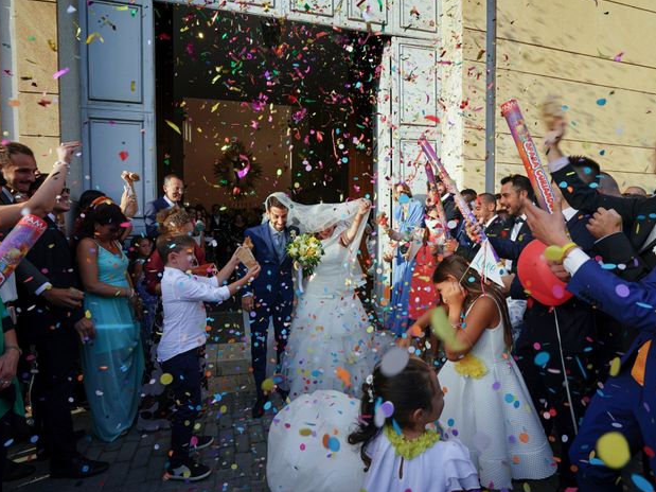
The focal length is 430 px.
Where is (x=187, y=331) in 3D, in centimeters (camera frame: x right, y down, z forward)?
(-102, 62, 311)

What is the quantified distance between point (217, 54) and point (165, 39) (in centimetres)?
250

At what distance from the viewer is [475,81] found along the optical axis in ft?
21.9

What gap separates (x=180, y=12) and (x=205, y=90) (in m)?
4.72

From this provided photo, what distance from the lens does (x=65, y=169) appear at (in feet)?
7.22

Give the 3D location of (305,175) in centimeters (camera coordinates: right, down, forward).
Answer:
(-70, -219, 1340)

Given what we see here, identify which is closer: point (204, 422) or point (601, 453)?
point (601, 453)

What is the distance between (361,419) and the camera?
2038 millimetres

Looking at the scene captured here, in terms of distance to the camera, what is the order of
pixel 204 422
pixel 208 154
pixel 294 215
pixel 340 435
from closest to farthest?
1. pixel 340 435
2. pixel 204 422
3. pixel 294 215
4. pixel 208 154

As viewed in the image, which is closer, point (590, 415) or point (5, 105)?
point (590, 415)

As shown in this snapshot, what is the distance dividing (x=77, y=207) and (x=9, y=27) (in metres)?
2.08

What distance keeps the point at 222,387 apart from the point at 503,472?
2954 millimetres

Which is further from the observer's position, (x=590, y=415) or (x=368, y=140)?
(x=368, y=140)

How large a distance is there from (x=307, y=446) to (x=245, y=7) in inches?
220

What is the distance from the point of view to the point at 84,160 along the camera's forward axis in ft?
17.7

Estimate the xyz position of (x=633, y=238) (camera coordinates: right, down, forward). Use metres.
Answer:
(1.87, -0.05, 2.65)

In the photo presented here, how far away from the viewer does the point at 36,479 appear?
9.90ft

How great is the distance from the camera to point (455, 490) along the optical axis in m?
1.72

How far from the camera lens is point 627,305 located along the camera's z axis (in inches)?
64.5

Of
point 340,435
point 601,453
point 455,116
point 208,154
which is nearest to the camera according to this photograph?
point 601,453

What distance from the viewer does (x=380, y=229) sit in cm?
679

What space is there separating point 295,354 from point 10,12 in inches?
193

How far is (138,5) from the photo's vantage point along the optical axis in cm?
549
